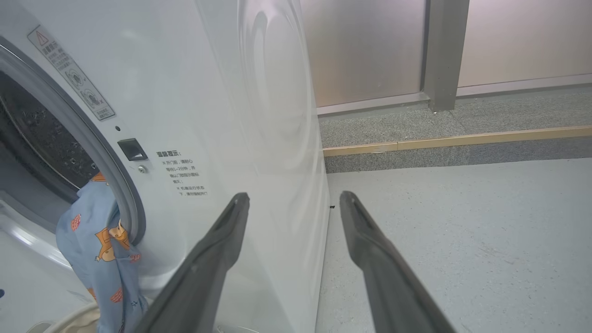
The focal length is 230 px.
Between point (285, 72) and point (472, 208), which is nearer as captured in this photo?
point (285, 72)

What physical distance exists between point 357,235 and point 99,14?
0.20 meters

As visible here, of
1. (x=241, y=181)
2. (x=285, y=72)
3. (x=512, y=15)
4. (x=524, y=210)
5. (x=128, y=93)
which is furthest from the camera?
(x=512, y=15)

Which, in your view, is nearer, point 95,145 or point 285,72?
point 95,145

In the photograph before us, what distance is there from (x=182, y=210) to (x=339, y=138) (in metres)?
0.80

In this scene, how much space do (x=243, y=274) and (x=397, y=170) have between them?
77.2 centimetres

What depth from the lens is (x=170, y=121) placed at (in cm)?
17.3

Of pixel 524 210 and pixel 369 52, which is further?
pixel 369 52

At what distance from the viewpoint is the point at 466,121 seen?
855mm

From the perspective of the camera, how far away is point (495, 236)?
0.58 metres

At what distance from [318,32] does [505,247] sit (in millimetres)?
1007

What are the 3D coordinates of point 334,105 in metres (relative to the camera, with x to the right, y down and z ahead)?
(0.208, -0.305, 1.158)

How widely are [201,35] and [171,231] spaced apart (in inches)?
9.35

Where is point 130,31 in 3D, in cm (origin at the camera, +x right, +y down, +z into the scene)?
(-10.4, -8.6, 14.1)

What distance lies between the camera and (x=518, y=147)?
2.474 ft

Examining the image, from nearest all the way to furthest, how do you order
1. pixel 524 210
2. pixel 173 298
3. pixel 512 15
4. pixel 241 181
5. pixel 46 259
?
pixel 173 298 → pixel 241 181 → pixel 46 259 → pixel 524 210 → pixel 512 15

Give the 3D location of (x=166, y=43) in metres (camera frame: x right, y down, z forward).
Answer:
(-0.083, -0.079, 0.145)

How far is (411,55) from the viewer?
99.2 cm

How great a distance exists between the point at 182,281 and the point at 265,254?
0.21 meters

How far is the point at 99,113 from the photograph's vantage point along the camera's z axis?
0.20 meters

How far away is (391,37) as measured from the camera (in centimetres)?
96.5

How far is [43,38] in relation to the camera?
17.1cm

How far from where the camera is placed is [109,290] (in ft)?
0.99
